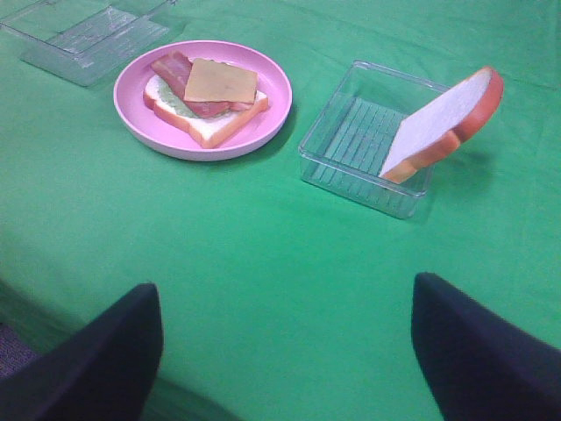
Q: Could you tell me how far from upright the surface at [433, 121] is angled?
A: About 28°.
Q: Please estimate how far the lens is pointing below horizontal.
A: About 51°.
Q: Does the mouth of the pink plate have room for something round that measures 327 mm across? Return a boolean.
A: False
